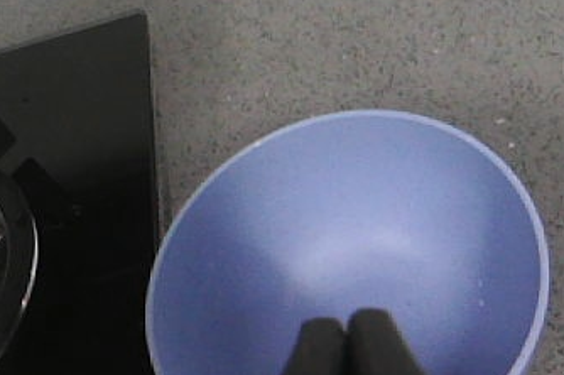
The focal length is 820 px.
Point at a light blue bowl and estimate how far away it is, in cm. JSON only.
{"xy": [348, 211], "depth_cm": 37.6}
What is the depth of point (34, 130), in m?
0.483
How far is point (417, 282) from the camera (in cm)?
36.6
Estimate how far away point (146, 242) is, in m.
0.417
